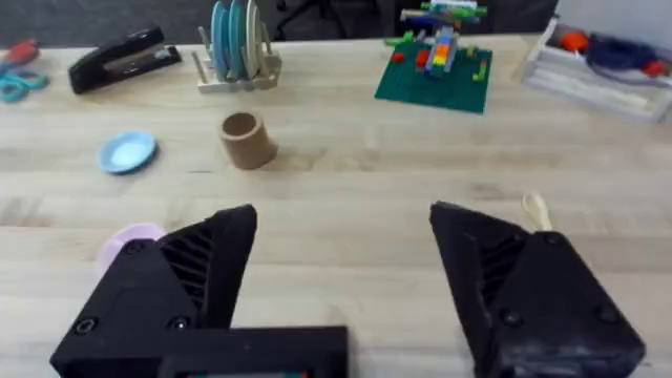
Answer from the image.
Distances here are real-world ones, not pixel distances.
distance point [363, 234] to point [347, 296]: 7.5 cm.
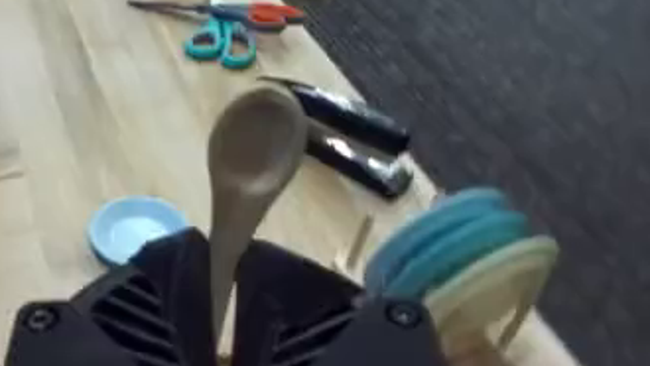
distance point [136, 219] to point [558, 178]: 193.8 cm.
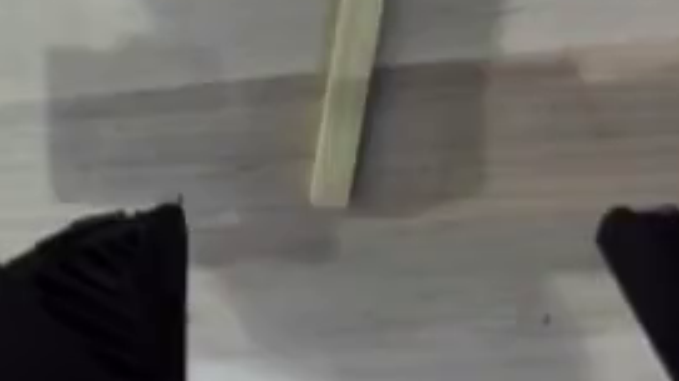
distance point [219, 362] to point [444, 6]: 12.9 cm.
